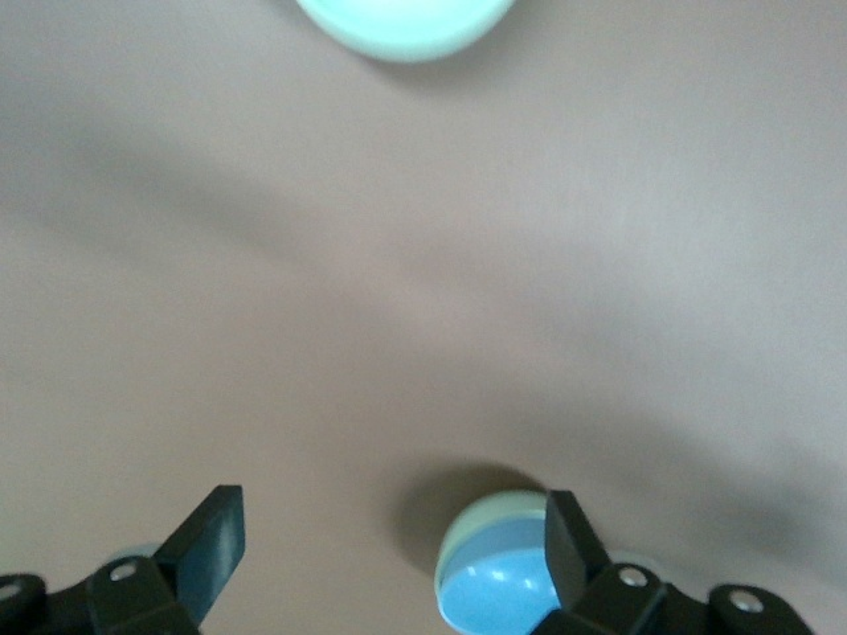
Left or right of the gripper: the green bowl @ (466,524)? Right
Say whether the blue bowl @ (496,598) is left of the gripper. Answer yes or no. No
Determine the vertical component, in the gripper camera image, of the blue bowl @ (496,598)'s offset from the gripper's pointing line. No need to be exact. Spell it out. Down nineteen centimetres
How far does the arm still need to advance before the fingertips are even with the blue bowl @ (496,598)? No need to be exact. Spell it out. Twenty-four centimetres
would 40 centimetres of forward travel leave the gripper short of the green bowl @ (466,524)
Answer yes or no. No
